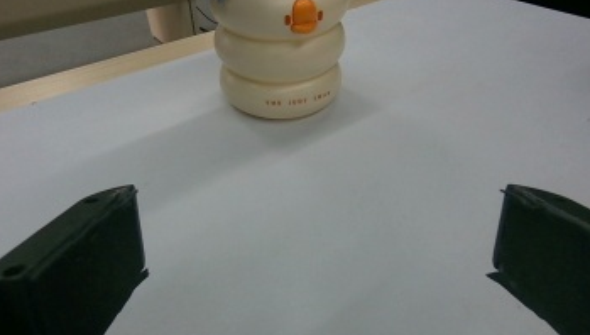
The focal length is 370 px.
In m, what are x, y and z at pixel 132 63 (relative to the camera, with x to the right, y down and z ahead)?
(-0.190, -0.121, 0.422)

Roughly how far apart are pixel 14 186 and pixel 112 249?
0.703 feet

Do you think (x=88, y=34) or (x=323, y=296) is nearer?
(x=323, y=296)

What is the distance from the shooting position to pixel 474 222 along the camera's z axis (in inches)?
8.65

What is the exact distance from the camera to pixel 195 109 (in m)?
0.309

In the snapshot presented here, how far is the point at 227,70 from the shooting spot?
0.288 meters

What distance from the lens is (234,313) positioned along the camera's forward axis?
173 millimetres

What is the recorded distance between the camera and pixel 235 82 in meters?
0.282

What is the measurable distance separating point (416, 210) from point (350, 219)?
0.137ft

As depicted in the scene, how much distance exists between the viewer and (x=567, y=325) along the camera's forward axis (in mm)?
74

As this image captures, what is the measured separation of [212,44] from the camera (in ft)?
1.497

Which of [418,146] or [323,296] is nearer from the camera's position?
[323,296]

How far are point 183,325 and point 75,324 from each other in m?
0.114

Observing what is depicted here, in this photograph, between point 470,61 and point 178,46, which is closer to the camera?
point 470,61

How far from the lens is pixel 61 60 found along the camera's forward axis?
6.231 feet

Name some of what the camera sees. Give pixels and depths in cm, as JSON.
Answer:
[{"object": "holder", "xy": [284, 44], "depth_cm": 24.9}]

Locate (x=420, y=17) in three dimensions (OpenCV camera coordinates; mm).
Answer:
(166, -199, 489)

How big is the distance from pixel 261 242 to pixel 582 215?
15.5 centimetres
